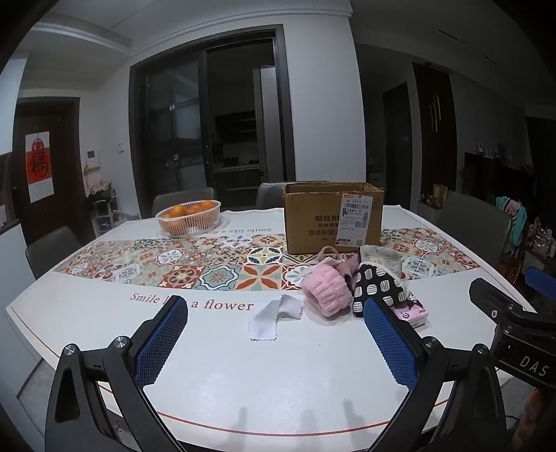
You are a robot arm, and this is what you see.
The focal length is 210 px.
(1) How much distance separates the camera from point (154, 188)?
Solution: 75.4 inches.
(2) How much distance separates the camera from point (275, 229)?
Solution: 27.8 inches.
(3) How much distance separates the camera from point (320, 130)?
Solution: 59.4 inches.
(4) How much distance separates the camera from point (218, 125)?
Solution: 135.9 inches.
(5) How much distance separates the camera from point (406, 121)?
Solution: 93.2 inches.
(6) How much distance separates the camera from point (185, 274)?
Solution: 18.2 inches.
